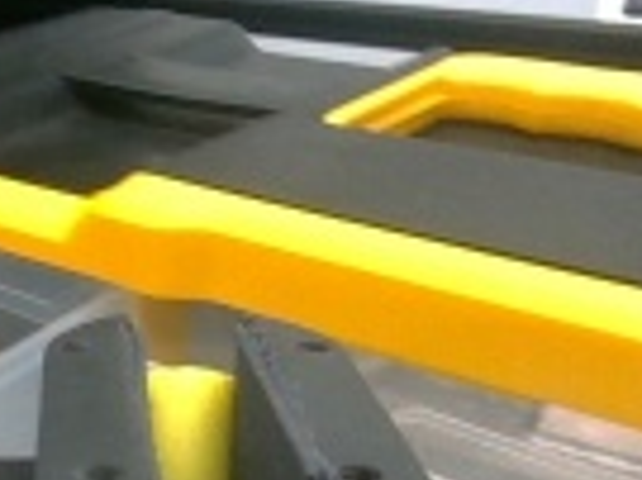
The depth of the organizer seen at (515, 297) is 16.3 cm.
The distance between the lens and the surface at (268, 182) is 20.4 cm.
Looking through the camera, the surface at (549, 430) is about 17.3 cm away.
In this image, the depth of the surface at (615, 411) is roughly 15.9 cm.
The surface at (592, 377) is at a depth of 15.9 cm.
The surface at (368, 83) lies at roughly 28.2 cm from the camera.
Measured from the camera, the farther of the surface at (630, 325) and the surface at (368, 449) is the surface at (630, 325).
A straight line from the surface at (368, 83) to the organizer seen at (515, 297) would be 13.0 cm long.
